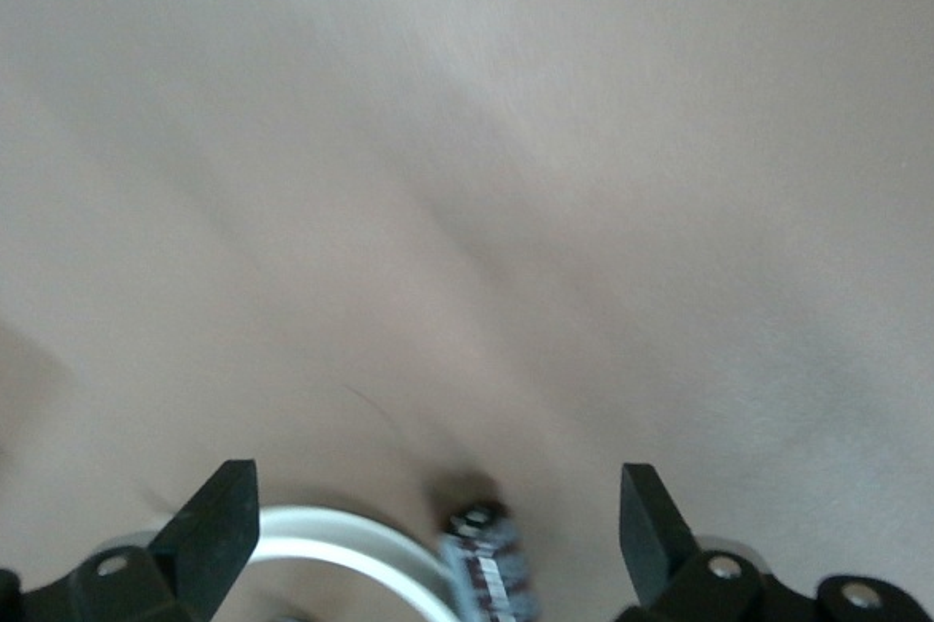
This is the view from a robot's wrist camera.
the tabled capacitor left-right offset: 1.2 centimeters right
